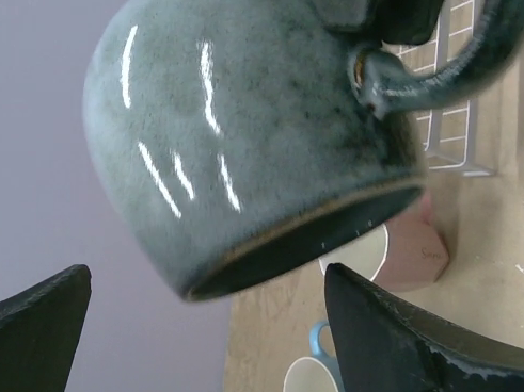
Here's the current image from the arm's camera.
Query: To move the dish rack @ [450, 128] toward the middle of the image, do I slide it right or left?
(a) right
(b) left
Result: (b) left
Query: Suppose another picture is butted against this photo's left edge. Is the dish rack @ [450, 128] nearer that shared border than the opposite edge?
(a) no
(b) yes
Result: (a) no
